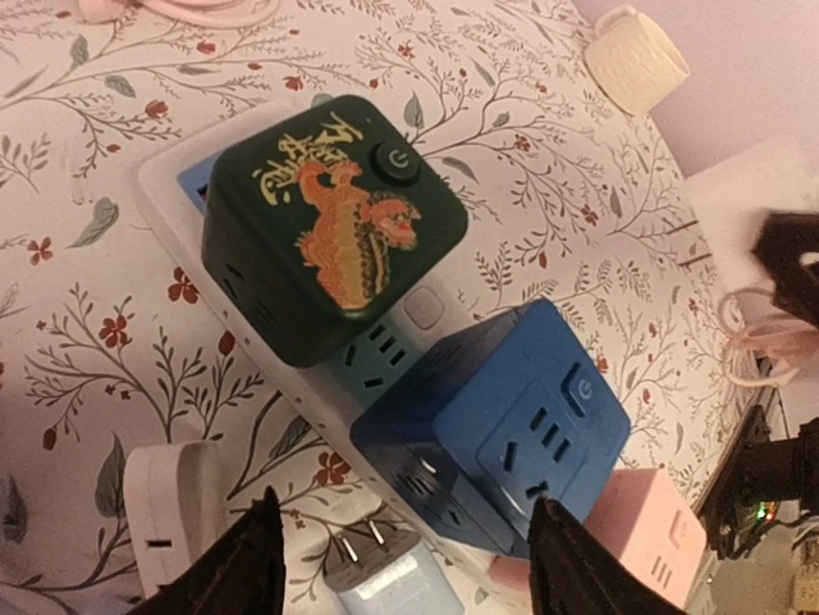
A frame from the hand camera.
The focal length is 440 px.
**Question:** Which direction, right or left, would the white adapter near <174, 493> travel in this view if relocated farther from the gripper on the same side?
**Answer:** left

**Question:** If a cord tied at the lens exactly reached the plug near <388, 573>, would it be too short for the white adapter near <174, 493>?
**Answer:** no

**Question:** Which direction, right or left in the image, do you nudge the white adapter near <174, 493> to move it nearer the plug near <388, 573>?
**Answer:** right

